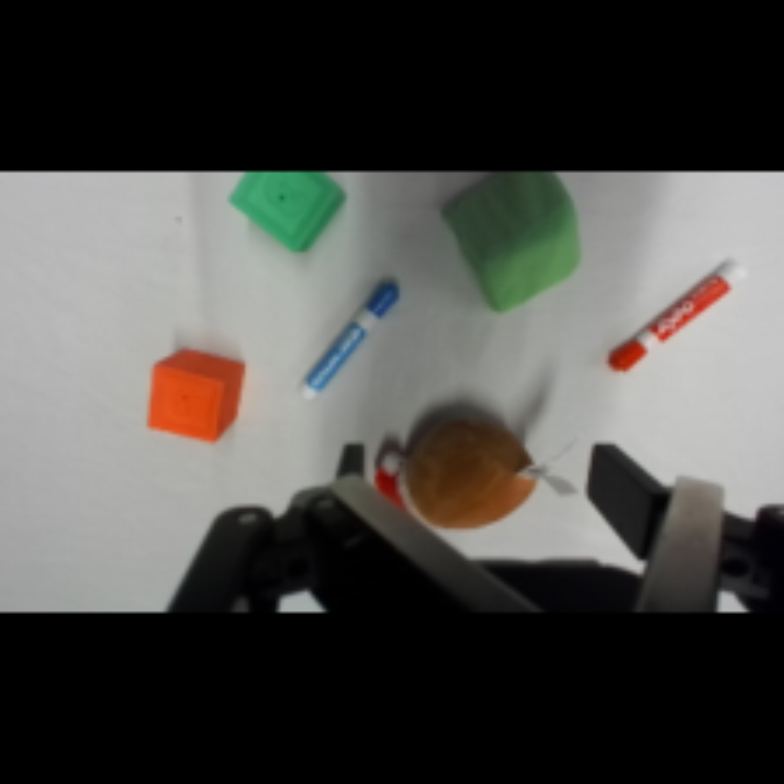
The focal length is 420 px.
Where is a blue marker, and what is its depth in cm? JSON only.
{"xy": [351, 337], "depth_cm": 35.5}
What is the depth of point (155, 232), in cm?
34.2
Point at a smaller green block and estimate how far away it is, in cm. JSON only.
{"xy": [288, 208], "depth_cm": 29.6}
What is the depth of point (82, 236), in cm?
34.2
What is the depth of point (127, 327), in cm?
36.5
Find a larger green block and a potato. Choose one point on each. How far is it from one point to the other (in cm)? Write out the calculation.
Larger green block: pixel (509, 239), depth ≈ 31.8 cm
Potato: pixel (467, 463), depth ≈ 33.2 cm
Offset across the image ≈ 17.4 cm
Depth offset = 33.2 − 31.8 = 1.4 cm
Total distance = √(offset across the image² + depth offset²) = √(17.4² + 1.4²) = 17.5 cm
